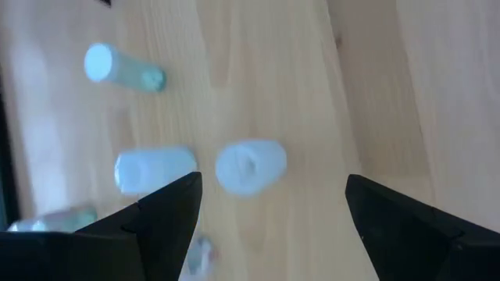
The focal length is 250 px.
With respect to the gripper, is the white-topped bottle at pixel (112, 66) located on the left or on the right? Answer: Relative to my fingers, the white-topped bottle at pixel (112, 66) is on my left.
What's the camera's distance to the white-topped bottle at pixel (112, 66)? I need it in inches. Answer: The white-topped bottle at pixel (112, 66) is at a depth of 6.8 inches.
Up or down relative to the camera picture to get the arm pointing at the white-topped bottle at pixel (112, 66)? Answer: Pointing the TCP at the white-topped bottle at pixel (112, 66) means moving it in the image up.
